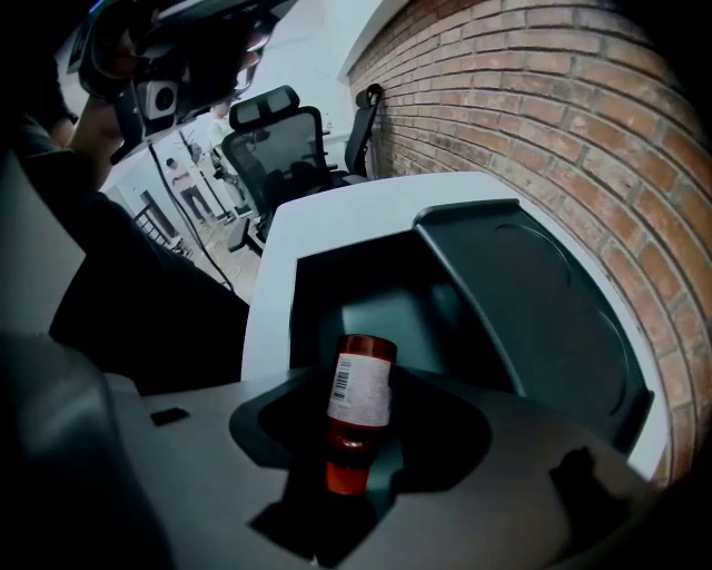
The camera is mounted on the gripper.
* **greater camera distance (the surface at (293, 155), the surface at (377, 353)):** The surface at (293, 155).
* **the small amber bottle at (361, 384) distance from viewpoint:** 0.082 m.
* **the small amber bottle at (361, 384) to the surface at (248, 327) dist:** 0.174 m.
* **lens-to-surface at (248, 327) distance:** 0.185 m.
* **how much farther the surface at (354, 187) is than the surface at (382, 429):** 0.300 m.
